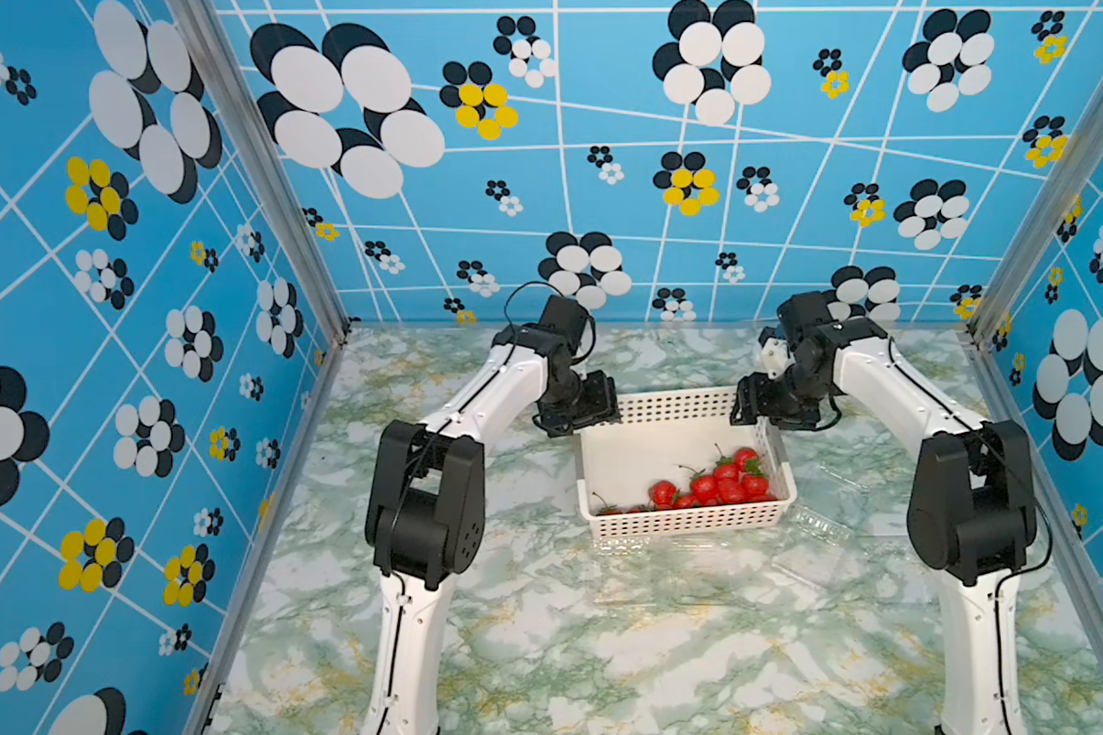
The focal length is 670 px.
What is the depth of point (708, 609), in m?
0.90
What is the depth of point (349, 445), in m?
1.07
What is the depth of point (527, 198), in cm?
107.4
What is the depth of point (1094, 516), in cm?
96.2
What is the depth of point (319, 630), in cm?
88.4
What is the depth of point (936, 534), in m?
0.60
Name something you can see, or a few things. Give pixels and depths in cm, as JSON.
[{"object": "red strawberry", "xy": [754, 488], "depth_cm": 98.5}]
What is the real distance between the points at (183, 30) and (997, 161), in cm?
112.5
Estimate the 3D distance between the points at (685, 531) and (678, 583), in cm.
7.2
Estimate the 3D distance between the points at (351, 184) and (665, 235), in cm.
50.3
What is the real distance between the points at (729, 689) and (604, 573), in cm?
21.9
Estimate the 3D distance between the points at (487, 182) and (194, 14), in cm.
41.2
